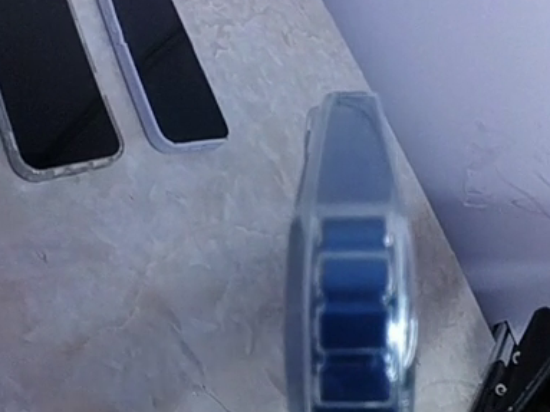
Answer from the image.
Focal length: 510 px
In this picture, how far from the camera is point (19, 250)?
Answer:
0.229m
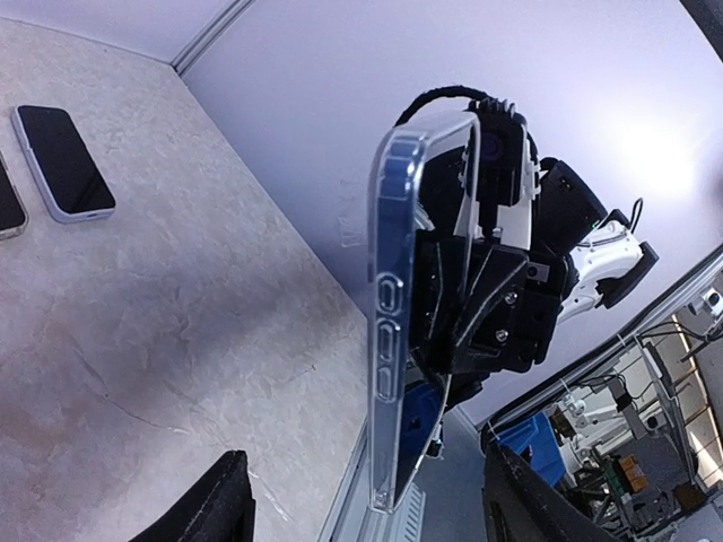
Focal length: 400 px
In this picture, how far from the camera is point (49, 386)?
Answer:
0.189m
